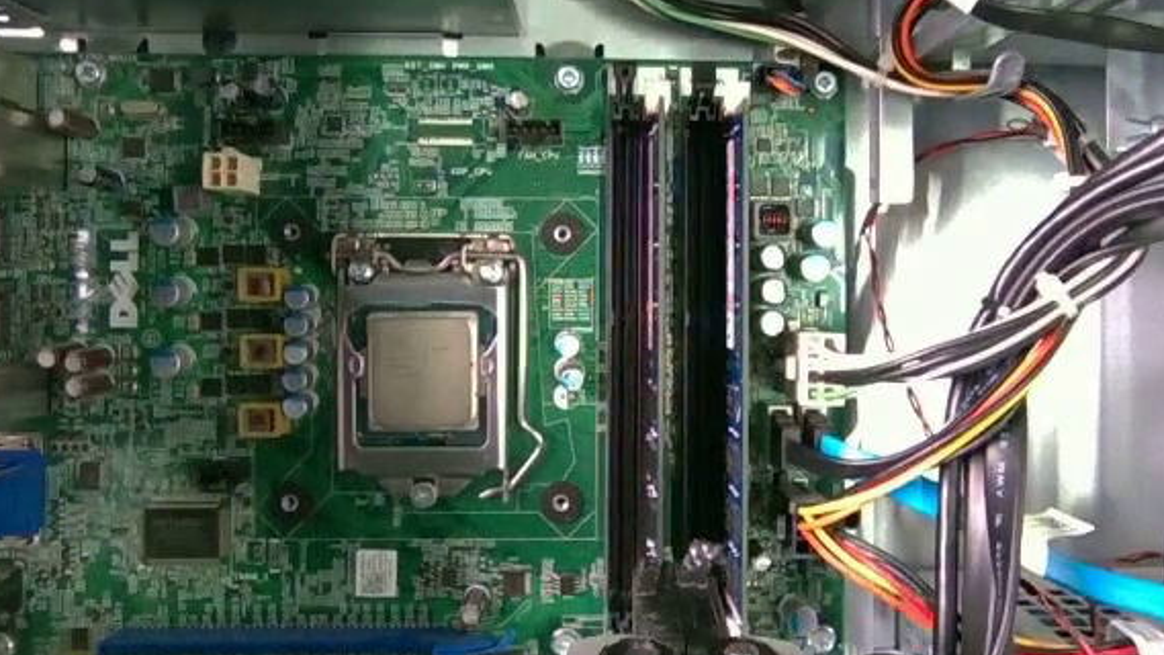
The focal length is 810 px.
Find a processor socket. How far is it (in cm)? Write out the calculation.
Position in the image: (426, 371)
Edges: (423, 310), (423, 432)
Span in pixels = 432 − 310 = 122 px
Physical span ≈ 3.3 cm
Depth = focal length × physical span ÷ span in pixels = 810 × 3.3 ÷ 122 = 21.9 cm
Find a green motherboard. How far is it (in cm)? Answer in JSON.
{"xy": [283, 187], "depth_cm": 22.5}
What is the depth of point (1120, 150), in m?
0.18
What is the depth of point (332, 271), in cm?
22.3
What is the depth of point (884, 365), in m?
0.19
